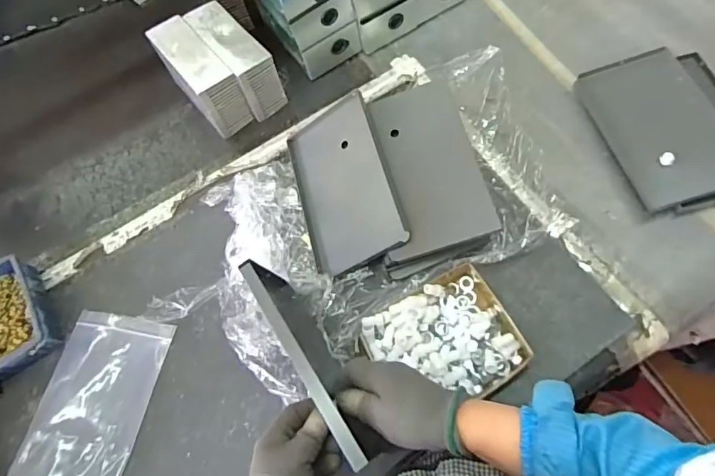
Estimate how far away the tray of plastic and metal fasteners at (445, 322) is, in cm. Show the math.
Edge pixels: (367, 357), (491, 289)
Actual size ≈ 17.0 cm
Size in the image = √((491 − 367)² + (357 − 289)²) = 141 px
Focal length ≈ 470 px
Depth = focal length × actual size / size in the image = 470 × 17.0 / 141 = 56.7 cm
